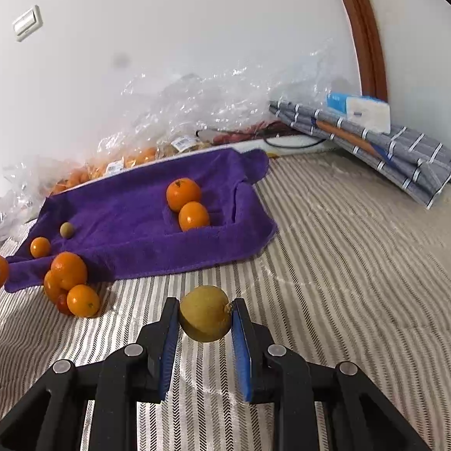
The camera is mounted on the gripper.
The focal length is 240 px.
The width of the yellow fruit is 0.02 metres.
